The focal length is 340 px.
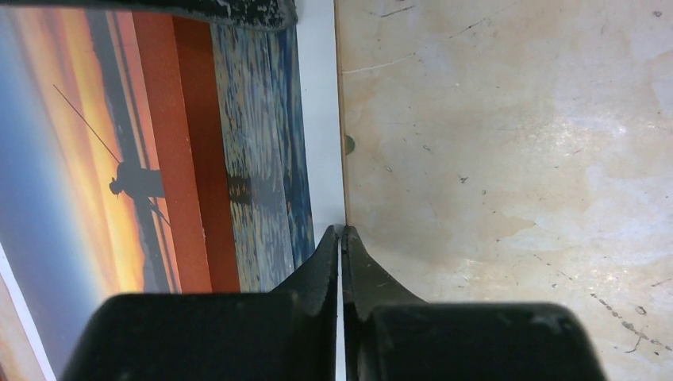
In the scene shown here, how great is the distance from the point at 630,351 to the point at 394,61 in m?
0.141

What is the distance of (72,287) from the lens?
0.251 metres

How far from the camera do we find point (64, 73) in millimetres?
181

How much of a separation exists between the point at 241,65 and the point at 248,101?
15 mm

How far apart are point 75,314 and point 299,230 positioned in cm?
22.6

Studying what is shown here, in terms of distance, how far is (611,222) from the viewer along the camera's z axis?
11.7 cm

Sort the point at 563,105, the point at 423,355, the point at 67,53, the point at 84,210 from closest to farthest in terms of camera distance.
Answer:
the point at 423,355 → the point at 563,105 → the point at 67,53 → the point at 84,210

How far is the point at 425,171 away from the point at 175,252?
13.1 centimetres

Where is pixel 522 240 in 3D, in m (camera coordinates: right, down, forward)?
(0.069, 0.019, 0.130)

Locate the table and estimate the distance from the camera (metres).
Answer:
[491, 159], 0.124 metres

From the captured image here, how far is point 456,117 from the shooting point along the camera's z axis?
124 millimetres

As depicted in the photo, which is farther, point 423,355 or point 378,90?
point 378,90

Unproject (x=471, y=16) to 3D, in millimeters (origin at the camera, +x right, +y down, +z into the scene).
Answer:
(43, -58, 113)

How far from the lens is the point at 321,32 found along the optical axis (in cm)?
12.9

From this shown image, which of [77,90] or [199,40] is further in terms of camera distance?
[77,90]

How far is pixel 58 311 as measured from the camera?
10.64 inches

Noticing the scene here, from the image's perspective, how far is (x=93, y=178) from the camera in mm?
201

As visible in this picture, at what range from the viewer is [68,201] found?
217mm
